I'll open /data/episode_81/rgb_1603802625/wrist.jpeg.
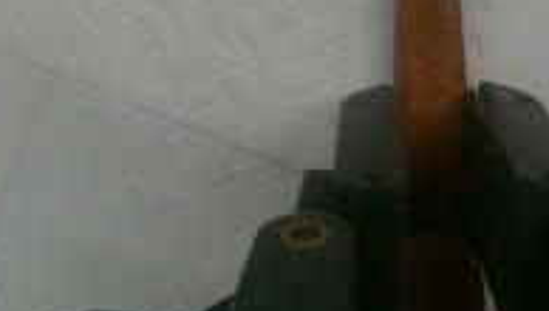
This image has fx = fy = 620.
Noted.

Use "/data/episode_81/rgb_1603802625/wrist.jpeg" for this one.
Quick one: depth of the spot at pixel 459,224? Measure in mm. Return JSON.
{"estimate_mm": 89}
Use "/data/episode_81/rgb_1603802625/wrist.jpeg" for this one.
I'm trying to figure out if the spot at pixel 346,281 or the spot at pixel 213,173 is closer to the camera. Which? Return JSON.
{"estimate": "spot at pixel 346,281"}
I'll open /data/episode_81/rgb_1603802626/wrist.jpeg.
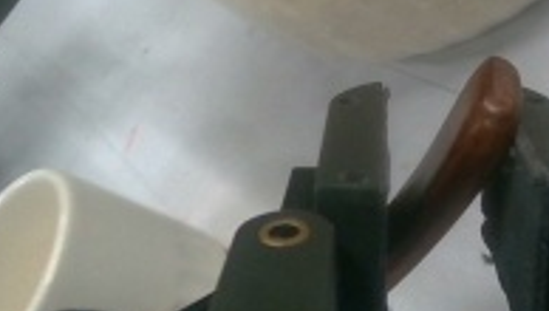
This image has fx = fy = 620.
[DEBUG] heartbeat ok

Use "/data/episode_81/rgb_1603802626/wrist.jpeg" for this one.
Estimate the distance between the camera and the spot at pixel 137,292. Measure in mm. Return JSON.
{"estimate_mm": 187}
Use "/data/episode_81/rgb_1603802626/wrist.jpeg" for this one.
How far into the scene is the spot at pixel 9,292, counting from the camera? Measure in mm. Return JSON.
{"estimate_mm": 216}
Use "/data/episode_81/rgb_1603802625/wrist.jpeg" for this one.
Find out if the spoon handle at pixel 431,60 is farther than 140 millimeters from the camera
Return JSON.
{"estimate": false}
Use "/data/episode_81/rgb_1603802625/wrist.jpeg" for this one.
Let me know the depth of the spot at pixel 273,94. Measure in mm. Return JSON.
{"estimate_mm": 115}
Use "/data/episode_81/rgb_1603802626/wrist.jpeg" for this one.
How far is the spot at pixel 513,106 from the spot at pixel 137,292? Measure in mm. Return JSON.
{"estimate_mm": 132}
